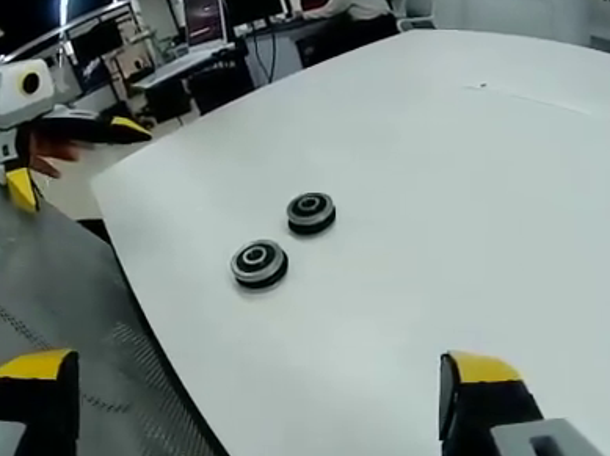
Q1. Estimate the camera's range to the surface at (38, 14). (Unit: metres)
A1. 2.857 m or so.

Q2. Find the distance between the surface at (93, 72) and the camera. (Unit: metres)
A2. Depth: 2.885 m.

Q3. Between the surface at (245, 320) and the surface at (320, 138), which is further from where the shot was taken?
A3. The surface at (320, 138), by depth.

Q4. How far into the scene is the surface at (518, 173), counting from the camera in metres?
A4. The camera is 0.287 m from the surface at (518, 173).

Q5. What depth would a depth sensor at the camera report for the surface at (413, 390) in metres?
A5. Roughly 0.165 m from the viewpoint.

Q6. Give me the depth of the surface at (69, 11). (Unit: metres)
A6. Close to 3.302 m.

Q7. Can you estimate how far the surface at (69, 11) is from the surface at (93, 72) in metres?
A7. 1.966 m or so.

